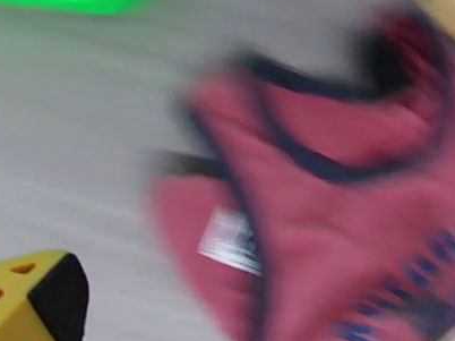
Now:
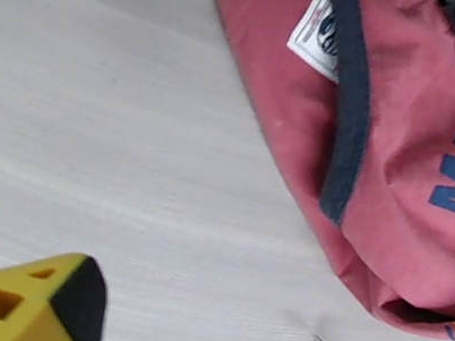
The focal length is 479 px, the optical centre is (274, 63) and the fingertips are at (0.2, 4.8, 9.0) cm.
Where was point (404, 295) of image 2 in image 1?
out of view
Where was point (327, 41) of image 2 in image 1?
[246, 244]
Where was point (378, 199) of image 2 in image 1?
out of view
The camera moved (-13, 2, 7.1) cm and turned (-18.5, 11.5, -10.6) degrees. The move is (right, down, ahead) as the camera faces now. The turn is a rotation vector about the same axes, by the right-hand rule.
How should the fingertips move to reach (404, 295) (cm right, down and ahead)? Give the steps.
Same point in image 1: out of view, so can't triangulate
Depth ≈ 23.9 cm
Right of the camera ≈ 7.4 cm
Down from the camera ≈ 13.2 cm
Offset = (right, down, depth) - fingertips = (7.4, 13.2, 23.9) - (0.2, 4.8, 9.0) = (7.2, 8.4, 14.9) cm
Would closing now pinch that exact spot? no
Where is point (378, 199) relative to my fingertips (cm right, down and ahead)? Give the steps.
Same point in image 1: out of view, so can't triangulate
Depth ≈ 23.5 cm
Right of the camera ≈ 5.4 cm
Down from the camera ≈ 7.1 cm
Offset = (right, down, depth) - fingertips = (5.4, 7.1, 23.5) - (0.2, 4.8, 9.0) = (5.2, 2.3, 14.5) cm
Would closing now pinch that exact spot? no
